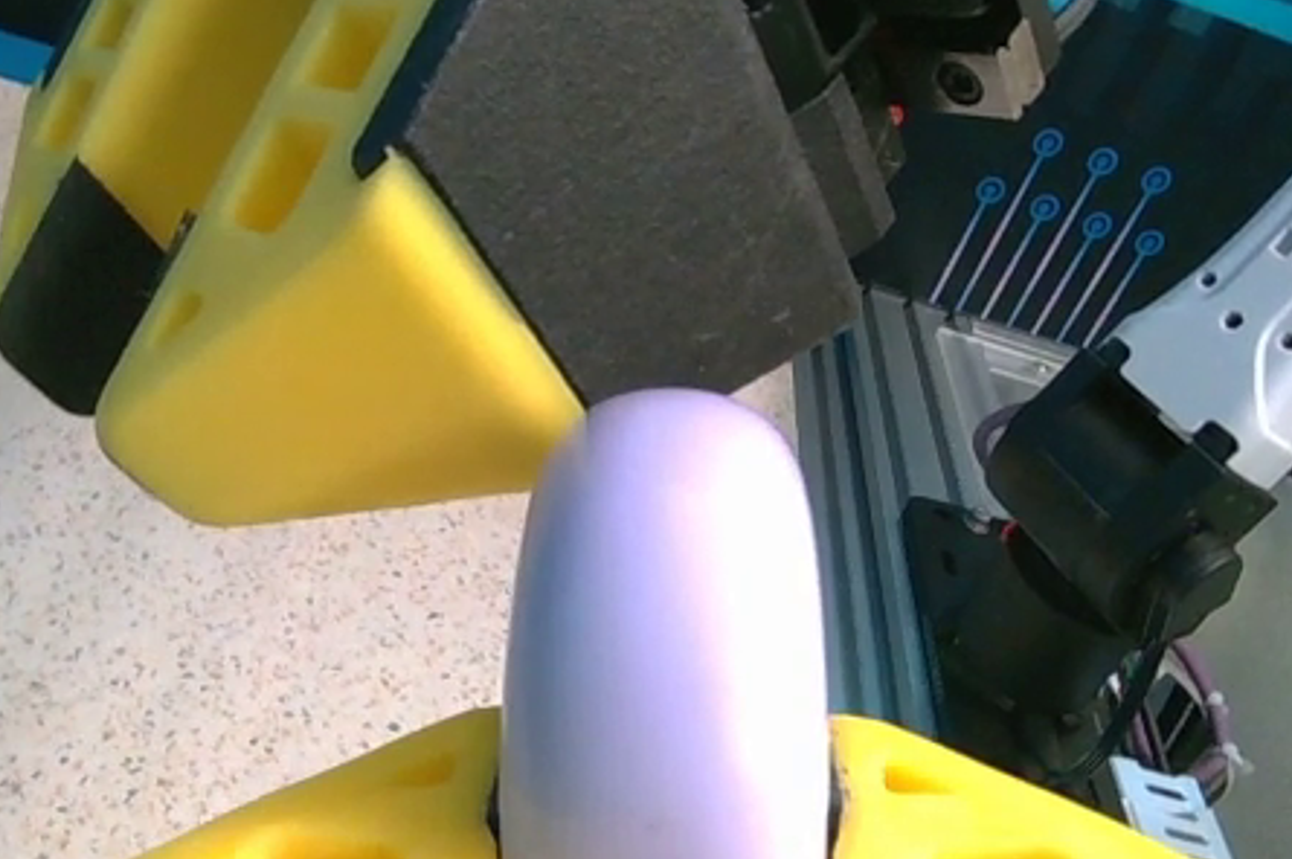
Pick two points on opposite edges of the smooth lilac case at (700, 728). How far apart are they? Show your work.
Actual size ≈ 1.9 cm
Edge pixels: (503, 728), (828, 728)
Size in pixels = 828 − 503 = 325 px
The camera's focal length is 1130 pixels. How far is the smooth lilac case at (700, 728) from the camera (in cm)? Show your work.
Depth = focal length × actual size ÷ size in pixels = 1130 × 1.9 ÷ 325 = 6.6 cm
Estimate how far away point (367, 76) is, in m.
0.087
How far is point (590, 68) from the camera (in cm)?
8.7
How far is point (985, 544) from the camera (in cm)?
53.4
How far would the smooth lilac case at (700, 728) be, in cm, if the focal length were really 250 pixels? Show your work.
Depth = focal length × actual size ÷ size in pixels = 250 × 1.9 ÷ 325 = 1.5 cm
